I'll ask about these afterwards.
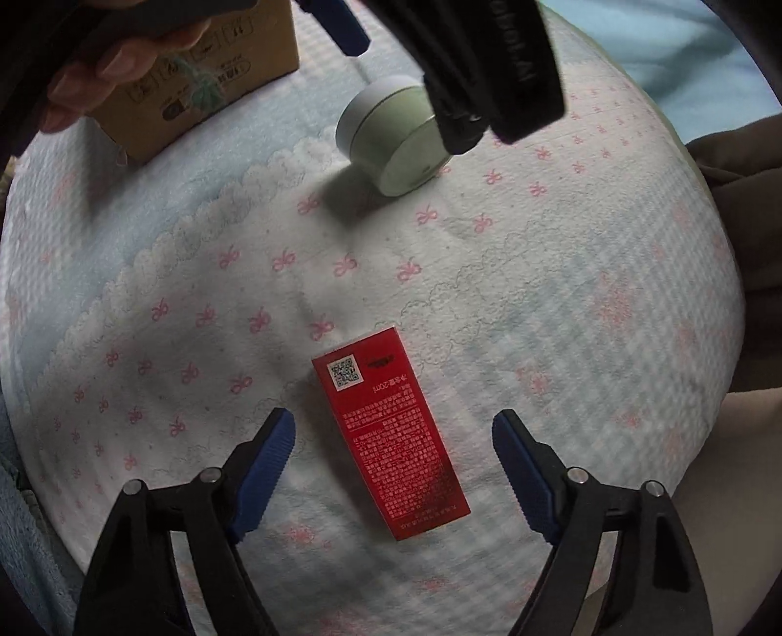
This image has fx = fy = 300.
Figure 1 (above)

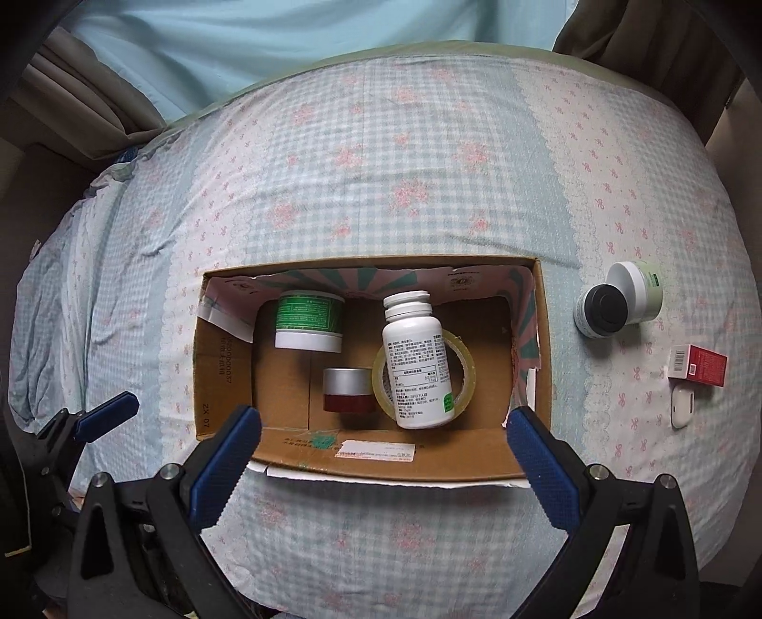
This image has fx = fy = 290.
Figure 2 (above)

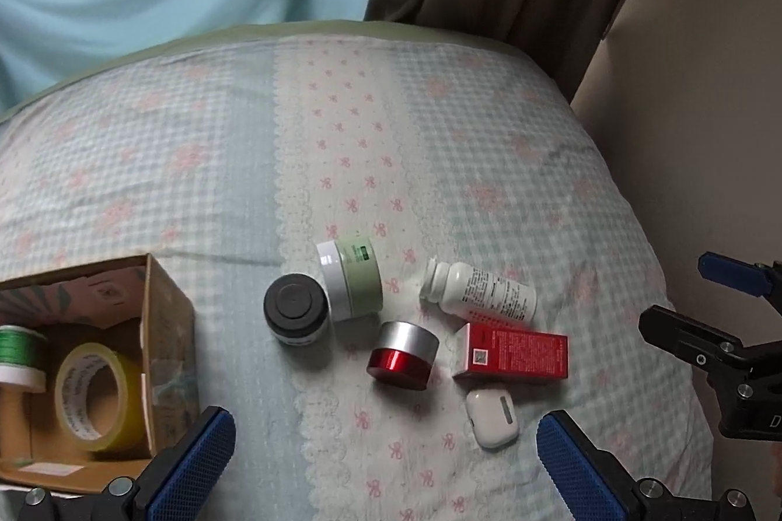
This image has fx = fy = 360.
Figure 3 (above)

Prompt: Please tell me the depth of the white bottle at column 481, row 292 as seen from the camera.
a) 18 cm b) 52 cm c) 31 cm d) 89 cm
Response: c) 31 cm

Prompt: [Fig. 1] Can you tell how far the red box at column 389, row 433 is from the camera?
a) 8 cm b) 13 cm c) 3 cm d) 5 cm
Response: b) 13 cm

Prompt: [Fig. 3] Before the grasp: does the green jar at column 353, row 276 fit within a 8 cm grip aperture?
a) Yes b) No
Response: a) Yes

